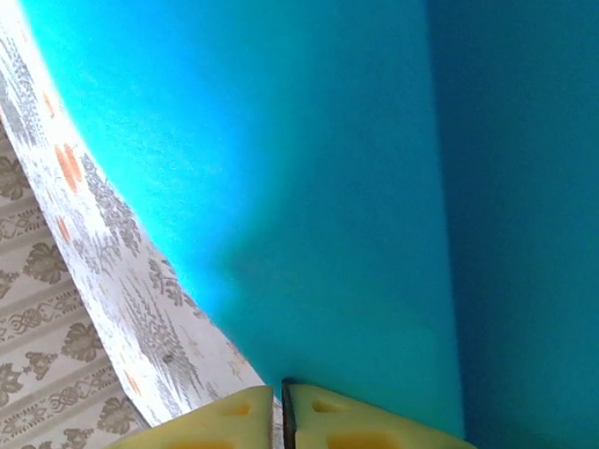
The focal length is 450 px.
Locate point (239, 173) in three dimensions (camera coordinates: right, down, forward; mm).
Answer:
(-10, -8, 73)

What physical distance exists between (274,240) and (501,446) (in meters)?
0.045

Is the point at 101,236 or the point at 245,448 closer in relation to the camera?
the point at 245,448

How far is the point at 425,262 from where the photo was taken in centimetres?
6.0

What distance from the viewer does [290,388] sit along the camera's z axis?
0.281ft

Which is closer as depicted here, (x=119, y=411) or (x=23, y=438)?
(x=23, y=438)

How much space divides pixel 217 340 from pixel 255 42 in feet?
0.498

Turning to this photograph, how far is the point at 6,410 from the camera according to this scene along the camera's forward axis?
64.9 centimetres

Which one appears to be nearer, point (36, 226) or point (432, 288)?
point (432, 288)

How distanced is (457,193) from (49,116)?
31.6 centimetres

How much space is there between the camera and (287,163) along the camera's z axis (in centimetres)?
6.6

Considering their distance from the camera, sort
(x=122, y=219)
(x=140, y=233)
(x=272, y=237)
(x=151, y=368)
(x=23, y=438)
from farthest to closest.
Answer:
(x=23, y=438) > (x=151, y=368) > (x=122, y=219) > (x=140, y=233) > (x=272, y=237)

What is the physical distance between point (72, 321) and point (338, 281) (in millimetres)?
749

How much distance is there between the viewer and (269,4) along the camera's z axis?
57 mm

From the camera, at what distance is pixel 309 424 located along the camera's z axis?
7.1 centimetres

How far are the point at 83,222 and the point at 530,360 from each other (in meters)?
0.361

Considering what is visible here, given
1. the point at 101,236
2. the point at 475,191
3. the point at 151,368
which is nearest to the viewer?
the point at 475,191

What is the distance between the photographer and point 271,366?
92 millimetres

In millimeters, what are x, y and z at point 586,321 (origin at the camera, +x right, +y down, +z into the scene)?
(31, 11, 50)

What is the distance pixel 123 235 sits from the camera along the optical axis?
0.838 feet

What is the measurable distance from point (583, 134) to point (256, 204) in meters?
0.045

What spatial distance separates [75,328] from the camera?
2.316 ft

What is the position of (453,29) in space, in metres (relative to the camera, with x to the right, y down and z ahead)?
(0.017, -0.021, 0.050)
